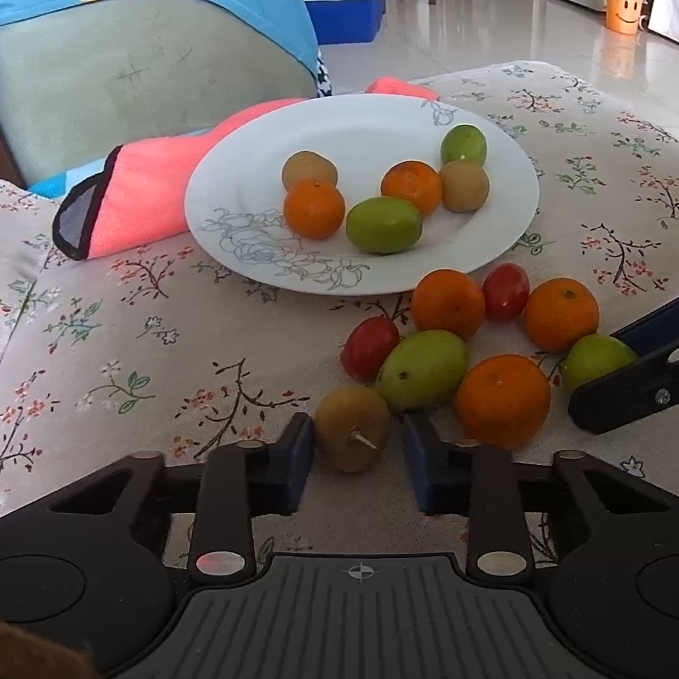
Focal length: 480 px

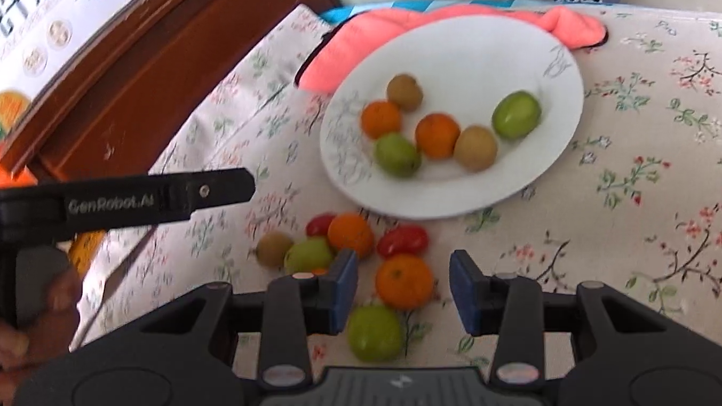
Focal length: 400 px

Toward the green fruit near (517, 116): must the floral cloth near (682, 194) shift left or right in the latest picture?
left
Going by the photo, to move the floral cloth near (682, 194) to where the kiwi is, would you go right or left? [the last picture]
left
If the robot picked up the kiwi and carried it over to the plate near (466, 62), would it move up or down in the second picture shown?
up
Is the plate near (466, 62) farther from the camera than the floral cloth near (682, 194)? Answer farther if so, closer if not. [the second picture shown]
farther
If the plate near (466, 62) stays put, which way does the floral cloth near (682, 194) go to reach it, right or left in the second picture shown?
left
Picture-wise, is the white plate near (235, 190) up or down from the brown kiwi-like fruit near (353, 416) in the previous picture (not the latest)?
up
